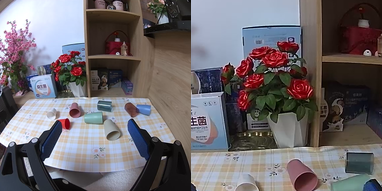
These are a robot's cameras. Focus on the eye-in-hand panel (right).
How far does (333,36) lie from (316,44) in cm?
36.5

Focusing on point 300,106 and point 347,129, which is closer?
point 300,106

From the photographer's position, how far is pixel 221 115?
0.785 m

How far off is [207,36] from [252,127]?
0.524 meters

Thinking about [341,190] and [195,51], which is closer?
[341,190]

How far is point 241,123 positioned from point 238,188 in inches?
19.39

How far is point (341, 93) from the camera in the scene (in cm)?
92.6

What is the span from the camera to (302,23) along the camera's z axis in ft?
2.927

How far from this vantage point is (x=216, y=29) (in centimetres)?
96.1

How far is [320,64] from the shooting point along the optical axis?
0.670 metres

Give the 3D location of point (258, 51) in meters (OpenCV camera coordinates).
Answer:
(-0.090, -0.150, 0.675)

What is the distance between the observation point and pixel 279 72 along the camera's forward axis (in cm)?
62.5

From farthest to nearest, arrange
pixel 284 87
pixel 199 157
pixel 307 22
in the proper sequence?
pixel 307 22
pixel 199 157
pixel 284 87

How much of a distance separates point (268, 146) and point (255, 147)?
0.055 metres

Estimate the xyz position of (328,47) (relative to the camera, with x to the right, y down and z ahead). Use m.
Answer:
(0.208, -0.241, 0.996)

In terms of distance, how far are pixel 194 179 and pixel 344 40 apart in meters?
0.832

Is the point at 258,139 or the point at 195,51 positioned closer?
the point at 258,139

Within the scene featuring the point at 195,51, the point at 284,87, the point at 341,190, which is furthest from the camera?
the point at 195,51

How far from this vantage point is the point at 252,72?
671 mm

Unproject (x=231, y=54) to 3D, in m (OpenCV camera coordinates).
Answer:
(-0.273, -0.212, 0.999)

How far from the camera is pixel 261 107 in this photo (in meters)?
0.622

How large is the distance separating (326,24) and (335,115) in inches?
17.68

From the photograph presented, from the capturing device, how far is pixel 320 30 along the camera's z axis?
0.640 m
